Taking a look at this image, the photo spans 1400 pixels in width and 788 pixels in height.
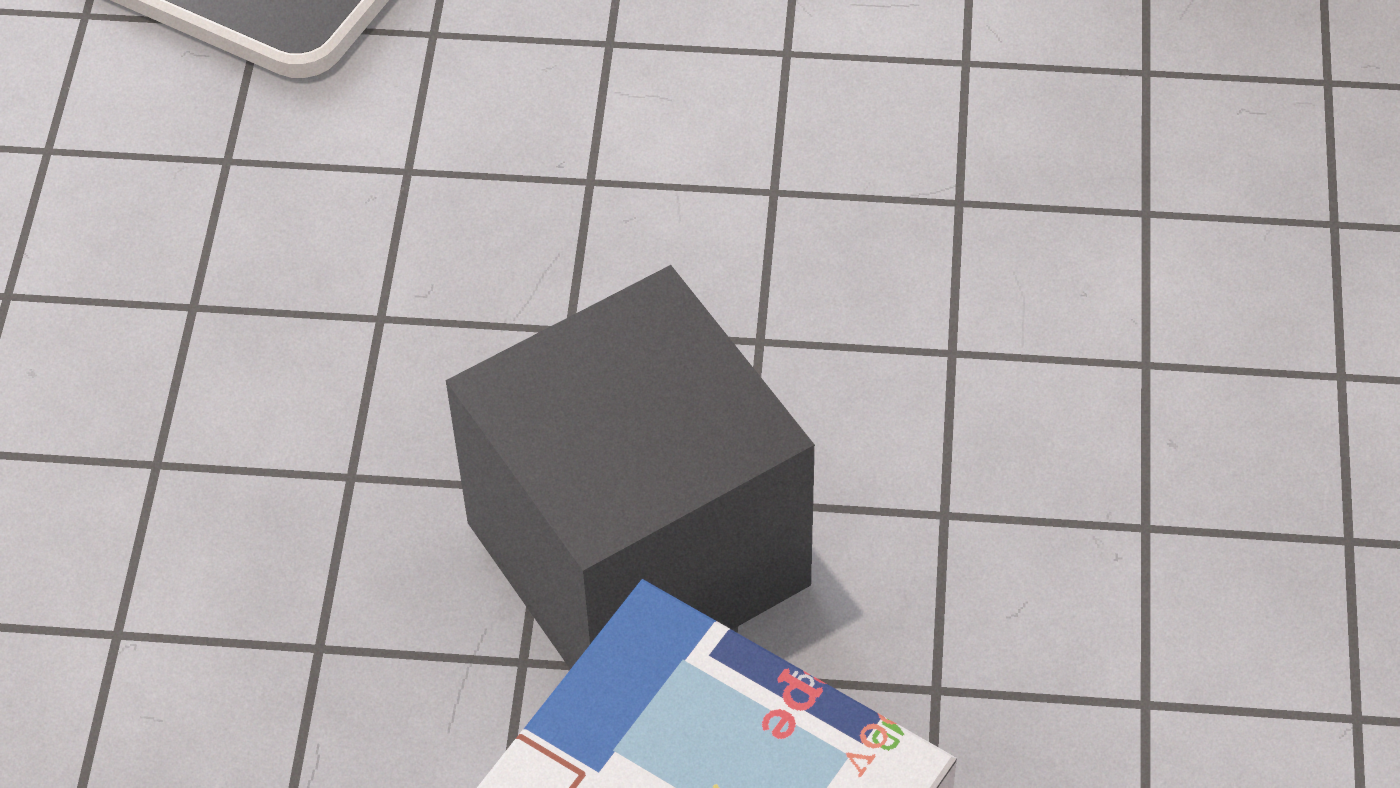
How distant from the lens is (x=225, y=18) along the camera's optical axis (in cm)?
70.4

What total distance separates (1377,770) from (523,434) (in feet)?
0.608

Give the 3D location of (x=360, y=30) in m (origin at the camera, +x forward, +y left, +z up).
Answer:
(0.708, 0.082, 0.088)

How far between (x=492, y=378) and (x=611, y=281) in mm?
86

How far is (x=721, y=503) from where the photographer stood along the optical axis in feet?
1.876

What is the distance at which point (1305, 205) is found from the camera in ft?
2.216

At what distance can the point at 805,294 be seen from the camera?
26.12 inches

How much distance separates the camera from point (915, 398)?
646 mm

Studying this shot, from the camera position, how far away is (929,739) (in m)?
0.598

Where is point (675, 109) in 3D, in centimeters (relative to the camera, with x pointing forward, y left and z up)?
(69.6, 0.6, 6.8)

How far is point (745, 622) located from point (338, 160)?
15.8 cm

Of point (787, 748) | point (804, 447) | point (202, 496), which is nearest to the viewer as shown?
point (787, 748)

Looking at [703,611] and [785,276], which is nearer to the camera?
[703,611]

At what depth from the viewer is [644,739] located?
0.522 meters

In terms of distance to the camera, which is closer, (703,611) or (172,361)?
(703,611)

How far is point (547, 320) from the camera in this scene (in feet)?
2.167

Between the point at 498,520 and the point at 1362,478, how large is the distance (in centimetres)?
18.7
